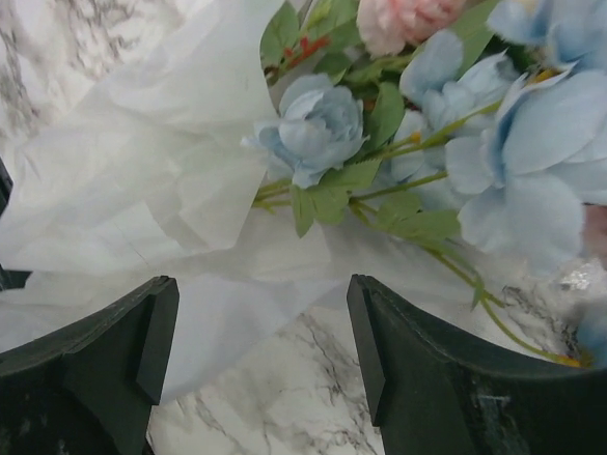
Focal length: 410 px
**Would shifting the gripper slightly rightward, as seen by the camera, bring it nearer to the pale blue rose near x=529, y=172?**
Yes.

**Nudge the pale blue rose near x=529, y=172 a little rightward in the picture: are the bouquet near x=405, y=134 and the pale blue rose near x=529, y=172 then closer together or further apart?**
Further apart.

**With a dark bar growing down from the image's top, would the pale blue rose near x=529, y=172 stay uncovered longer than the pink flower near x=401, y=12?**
Yes.

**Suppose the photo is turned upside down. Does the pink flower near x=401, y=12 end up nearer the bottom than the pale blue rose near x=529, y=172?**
Yes.

